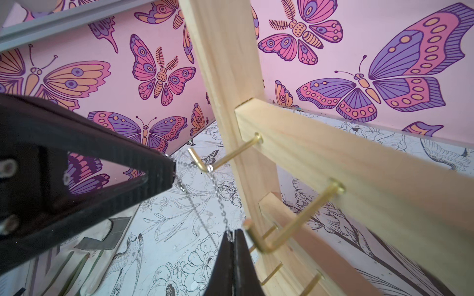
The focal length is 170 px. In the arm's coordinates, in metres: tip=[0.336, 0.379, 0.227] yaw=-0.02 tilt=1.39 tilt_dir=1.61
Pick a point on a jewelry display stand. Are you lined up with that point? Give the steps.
Jewelry display stand: pixel (225, 64)
Spot straight below the gripper: below the image
Error right in the image ≈ 0.017 m
Error up in the image ≈ 0.049 m
Image right, in the arm's axes = (cos(yaw), sin(yaw)) = (cos(-0.02), sin(-0.02)) = (1.000, -0.020)
Image up, in the arm's axes = (-sin(yaw), cos(yaw)) = (0.020, 1.000)
Move = error right · image right + error up · image up = 0.017 · (1.000, -0.020) + 0.049 · (0.020, 1.000) = (0.018, 0.049) m
Target = tip + move = (0.336, 0.379) + (0.018, 0.049) = (0.354, 0.428) m
Length of the move = √(0.018² + 0.049²) = 0.052 m
Lined up (within 0.02 m)? 0.052 ≥ 0.02, so no
